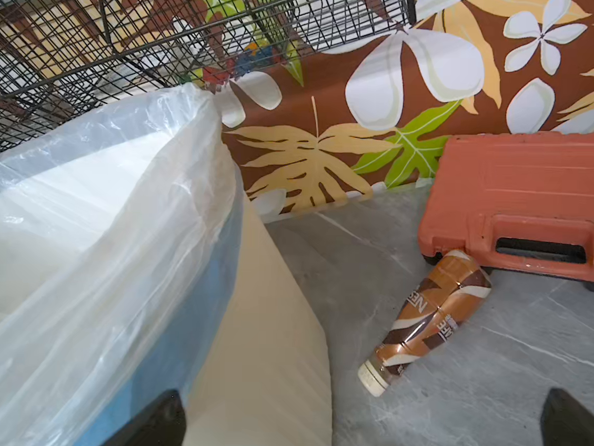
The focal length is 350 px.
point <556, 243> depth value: 35cm.
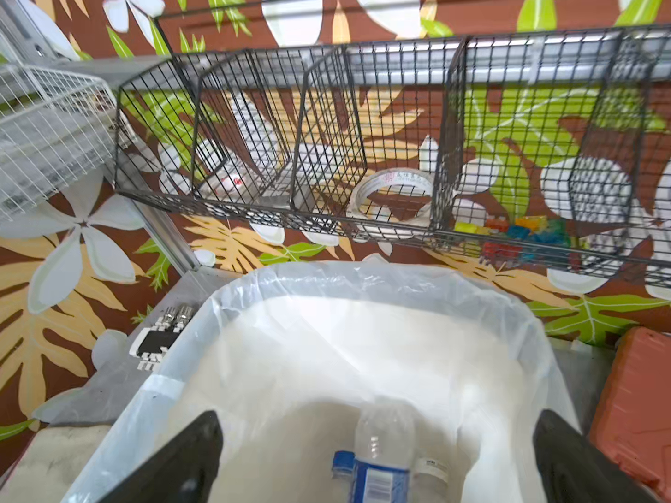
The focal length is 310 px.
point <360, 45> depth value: 28cm.
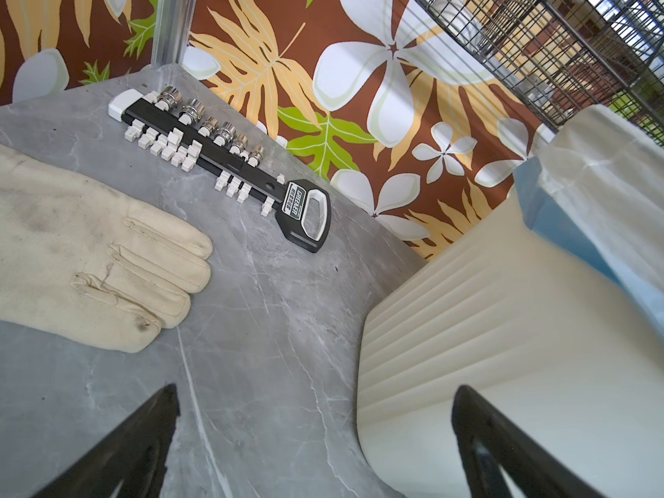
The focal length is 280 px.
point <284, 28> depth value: 44cm.
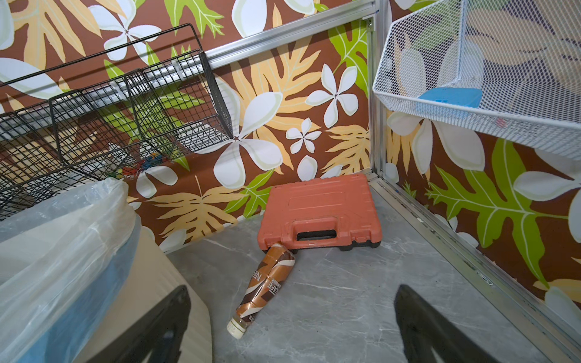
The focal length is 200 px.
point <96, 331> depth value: 17cm.
